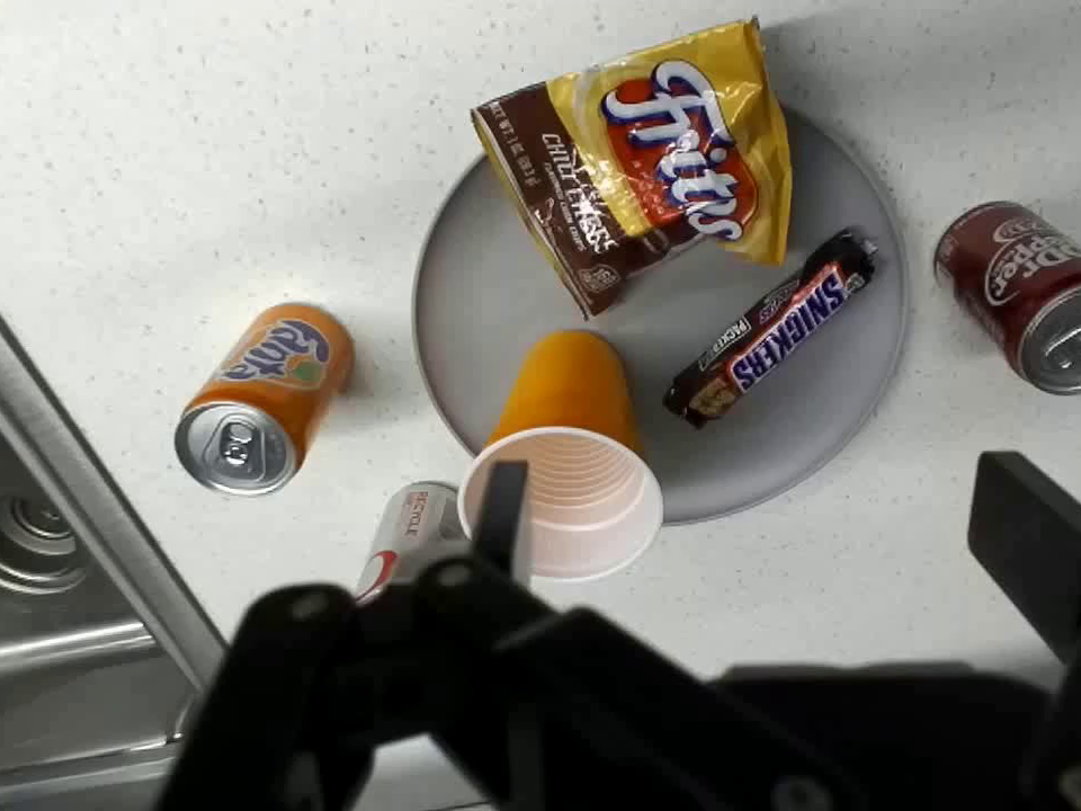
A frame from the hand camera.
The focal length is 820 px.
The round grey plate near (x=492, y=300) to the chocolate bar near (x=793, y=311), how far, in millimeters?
roughly 159 millimeters
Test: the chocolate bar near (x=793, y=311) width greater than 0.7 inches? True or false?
true
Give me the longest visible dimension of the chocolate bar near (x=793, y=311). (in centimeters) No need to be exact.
roughly 14 centimeters
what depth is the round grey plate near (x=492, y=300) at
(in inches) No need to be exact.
roughly 18 inches
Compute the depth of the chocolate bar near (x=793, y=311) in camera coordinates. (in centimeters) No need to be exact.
roughly 42 centimeters
